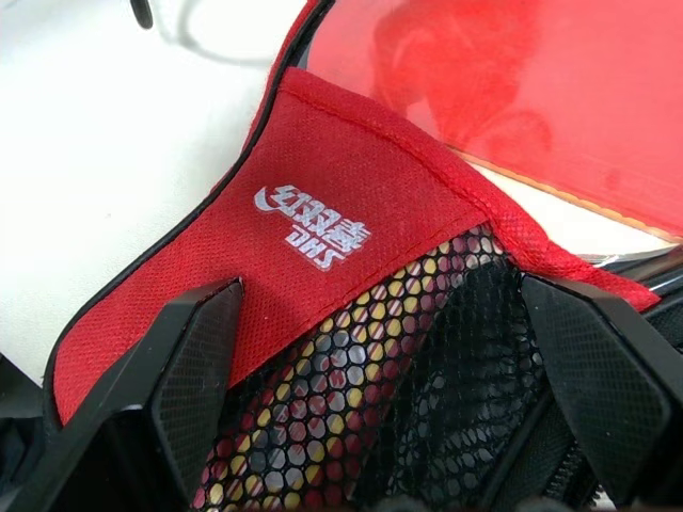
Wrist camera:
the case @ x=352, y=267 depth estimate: 4.0 inches
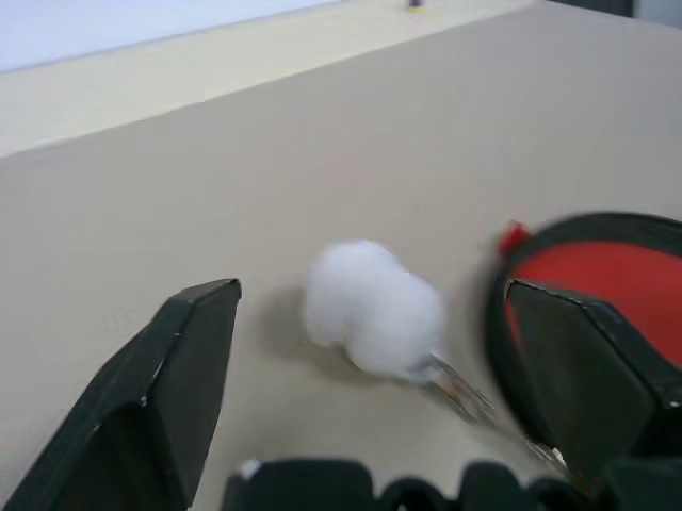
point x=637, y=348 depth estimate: 2.6 inches
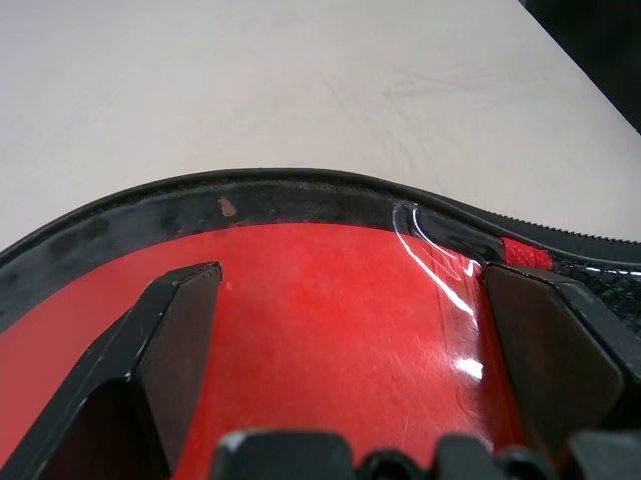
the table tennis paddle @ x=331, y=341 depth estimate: 4.0 inches
